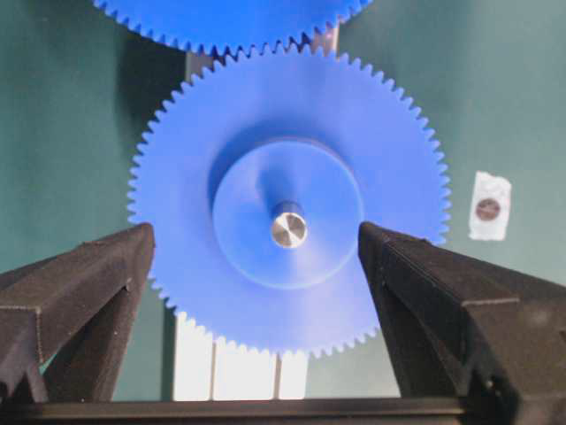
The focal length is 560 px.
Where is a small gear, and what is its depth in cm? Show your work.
Position in the image: (302, 137)
Edge pixels: (193, 318), (378, 72)
Size in pixels = √((378 − 193)² + (318 − 72)²) = 308 px
Actual size ≈ 12.1 cm
Depth = focal length × actual size ÷ size in pixels = 560 × 12.1 ÷ 308 = 22.0 cm
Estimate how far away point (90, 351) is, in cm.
13.1
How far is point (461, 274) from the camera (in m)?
0.112
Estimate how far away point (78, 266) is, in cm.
12.1
